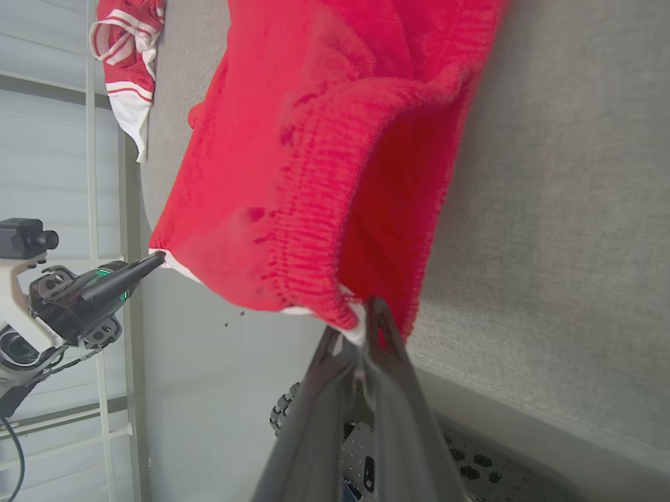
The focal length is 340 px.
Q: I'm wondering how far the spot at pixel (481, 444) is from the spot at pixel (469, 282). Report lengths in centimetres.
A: That's roughly 7.4 centimetres.
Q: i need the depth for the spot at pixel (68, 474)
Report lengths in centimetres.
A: Somewhere near 151.2 centimetres.
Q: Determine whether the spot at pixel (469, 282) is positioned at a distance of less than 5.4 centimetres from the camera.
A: no
